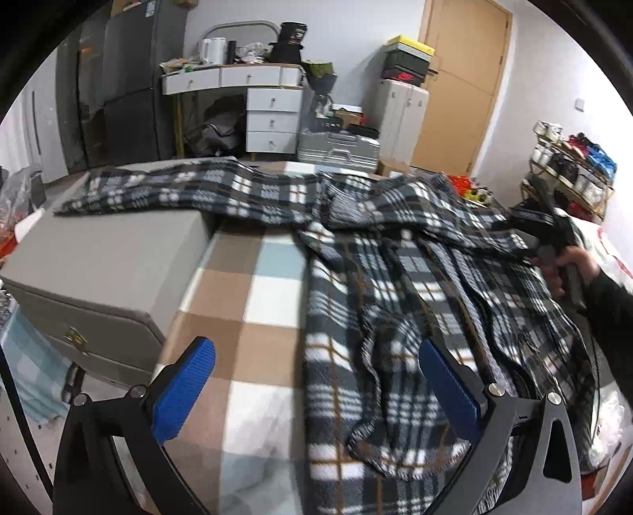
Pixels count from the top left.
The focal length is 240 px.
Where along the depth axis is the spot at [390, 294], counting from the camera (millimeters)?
Measured from the camera, the spot at [390, 294] is 251 millimeters away.
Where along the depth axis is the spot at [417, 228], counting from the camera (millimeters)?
Measured from the camera, the spot at [417, 228] is 317 millimeters away.
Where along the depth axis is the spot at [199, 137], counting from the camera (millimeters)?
Measured from the camera, the spot at [199, 137] is 1486 millimeters away.
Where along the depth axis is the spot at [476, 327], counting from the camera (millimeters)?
Measured from the camera, the spot at [476, 327] is 212 millimeters away.
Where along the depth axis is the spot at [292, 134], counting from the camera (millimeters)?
Measured from the camera, the spot at [292, 134] is 1446 millimeters away.
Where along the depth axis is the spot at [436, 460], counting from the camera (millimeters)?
Measured from the camera, the spot at [436, 460] is 119 millimeters away.
